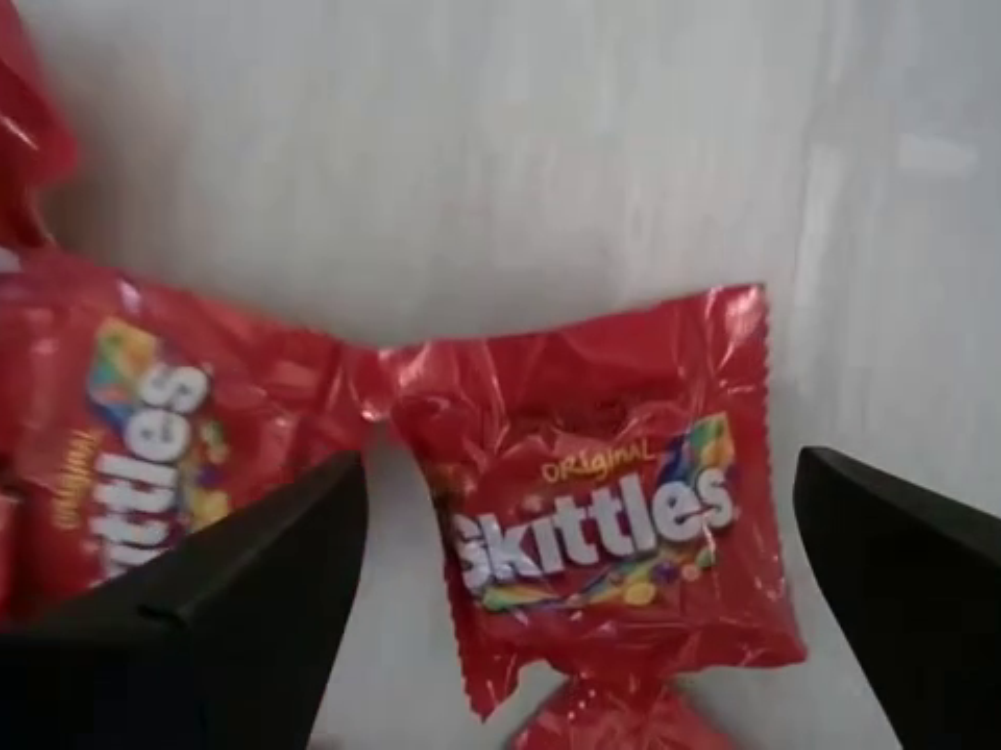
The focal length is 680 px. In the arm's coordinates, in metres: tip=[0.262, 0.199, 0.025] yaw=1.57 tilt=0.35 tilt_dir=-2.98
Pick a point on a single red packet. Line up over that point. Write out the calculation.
Single red packet: pixel (591, 501)
Where the gripper would land: (589, 485)
Offset right in the picture ≈ 0.000 m
Offset up in the picture ≈ -0.003 m
Picture right, in the arm's axes = (cos(yaw), sin(yaw)) = (cos(1.57), sin(1.57)) = (0.001, 1.000)
Picture up, in the arm's axes = (-sin(yaw), cos(yaw)) = (-1.000, 0.001)
Move = offset right * picture right + offset up * picture up = 0.000 * (0.001, 1.000) + (-0.003) * (-1.000, 0.001) = (0.003, 0.000) m
Target = tip + move = (0.262, 0.199) + (0.003, 0.000) = (0.265, 0.199) m
Distance to move = sqrt(0.003^2 + 0.000^2) = 0.003 m
Lined up already (within 0.02 m)? 0.003 < 0.02, so yes
